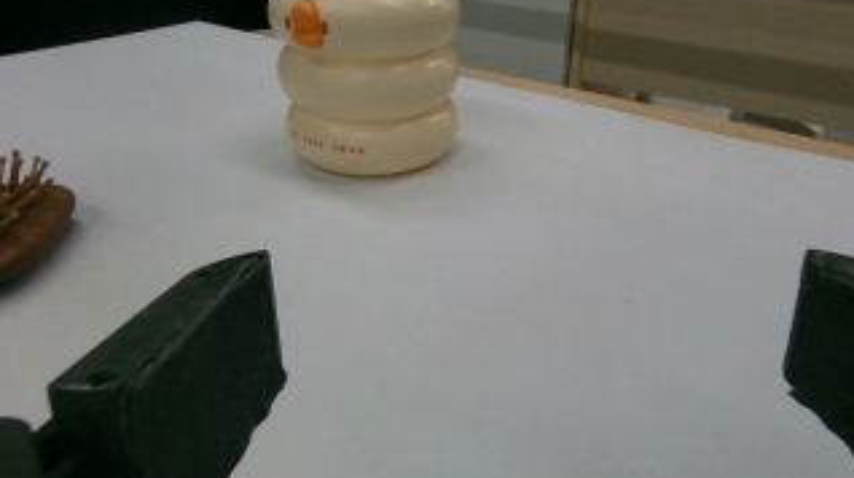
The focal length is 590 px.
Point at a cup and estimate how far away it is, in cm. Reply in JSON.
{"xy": [363, 71], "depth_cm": 29.5}
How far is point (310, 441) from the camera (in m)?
0.18
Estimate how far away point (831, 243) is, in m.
0.28
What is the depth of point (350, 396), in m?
0.19
